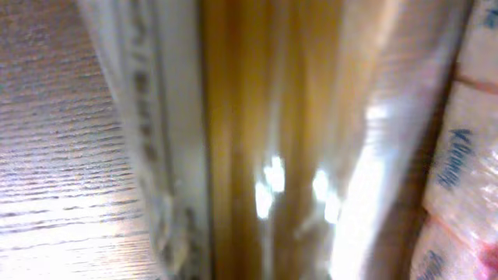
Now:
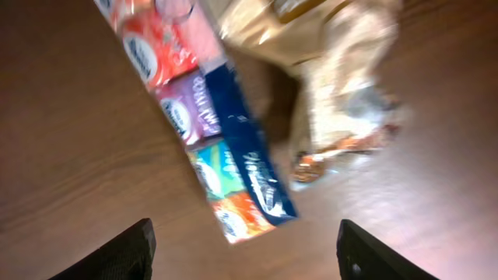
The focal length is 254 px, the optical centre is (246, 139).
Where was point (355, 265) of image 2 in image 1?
on the gripper
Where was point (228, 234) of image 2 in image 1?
out of view
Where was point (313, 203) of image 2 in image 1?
out of view
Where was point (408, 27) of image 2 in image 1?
out of view
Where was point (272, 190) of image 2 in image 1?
out of view
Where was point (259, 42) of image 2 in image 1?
out of view
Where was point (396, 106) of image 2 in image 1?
out of view
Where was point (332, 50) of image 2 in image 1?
out of view
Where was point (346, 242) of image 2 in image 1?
on the gripper
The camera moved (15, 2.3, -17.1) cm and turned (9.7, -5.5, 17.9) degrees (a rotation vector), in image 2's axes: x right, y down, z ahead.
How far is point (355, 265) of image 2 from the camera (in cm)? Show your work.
Same point in image 1: it moves with the camera, so can't triangulate
Depth by eye: about 8.0 cm
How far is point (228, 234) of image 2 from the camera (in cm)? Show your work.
Same point in image 1: out of view, so can't triangulate
Depth by eye: about 24.0 cm
